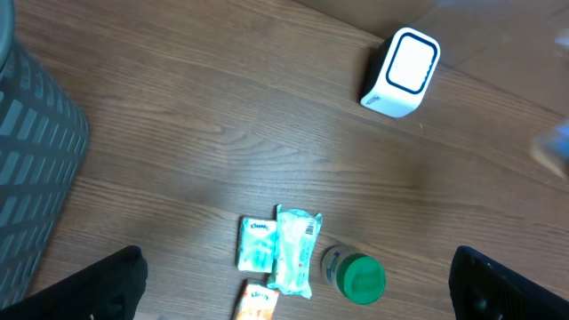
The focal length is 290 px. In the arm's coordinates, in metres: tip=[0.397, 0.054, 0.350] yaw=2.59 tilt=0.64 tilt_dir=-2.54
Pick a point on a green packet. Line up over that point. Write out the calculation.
Green packet: at (299, 226)
Spot straight below the gripper: (217, 209)
Gap right in the image ≈ 0.122 m
Gap up in the image ≈ -0.023 m
Image right, in the arm's axes = (cos(yaw), sin(yaw)) = (cos(2.59), sin(2.59)) = (-0.852, 0.524)
Image up, in the arm's axes = (-sin(yaw), cos(yaw)) = (-0.524, -0.852)
Move = gap right × image right + gap up × image up = 0.122 × (-0.852, 0.524) + (-0.023) × (-0.524, -0.852) = (-0.092, 0.084) m
New position = tip + move = (0.397, 0.054) + (-0.092, 0.084) = (0.305, 0.138) m
Distance to move = √((-0.092)² + 0.084²) = 0.125 m
Lined up already (within 0.02 m)? 0.125 ≥ 0.02, so no
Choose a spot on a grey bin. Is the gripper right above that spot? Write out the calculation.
Grey bin: at (44, 130)
Spot straight below the gripper: (217, 209)
Gap right in the image ≈ -0.167 m
Gap up in the image ≈ 0.080 m
Image right, in the arm's axes = (cos(yaw), sin(yaw)) = (cos(2.59), sin(2.59)) = (-0.852, 0.524)
Image up, in the arm's axes = (-sin(yaw), cos(yaw)) = (-0.524, -0.852)
Move = gap right × image right + gap up × image up = -0.167 × (-0.852, 0.524) + 0.080 × (-0.524, -0.852) = (0.100, -0.156) m
New position = tip + move = (0.397, 0.054) + (0.100, -0.156) = (0.497, -0.102) m
Distance to move = √(0.100² + (-0.156)²) = 0.185 m
Lined up (within 0.02 m)? 0.185 ≥ 0.02, so no
